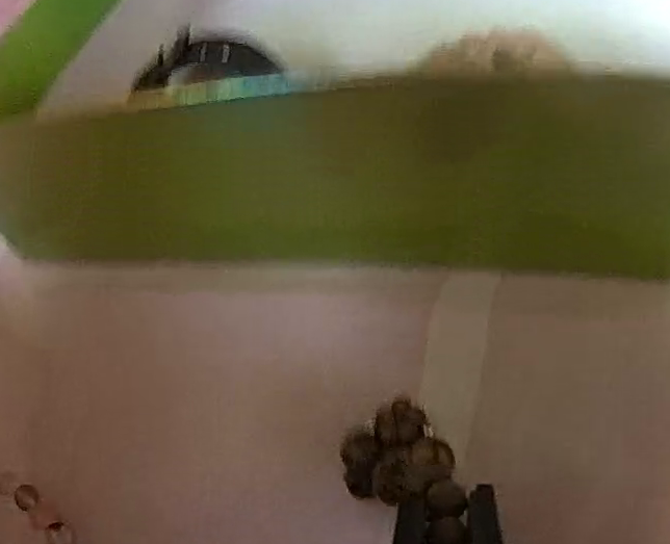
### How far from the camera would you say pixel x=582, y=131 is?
It's roughly 13.0 centimetres from the lens.

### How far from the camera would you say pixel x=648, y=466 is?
It's roughly 13.7 centimetres from the lens.

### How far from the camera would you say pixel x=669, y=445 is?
It's roughly 13.8 centimetres from the lens.

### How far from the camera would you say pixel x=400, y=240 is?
It's roughly 18.1 centimetres from the lens.

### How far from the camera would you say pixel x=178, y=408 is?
It's roughly 18.5 centimetres from the lens.

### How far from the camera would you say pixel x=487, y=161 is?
It's roughly 14.6 centimetres from the lens.

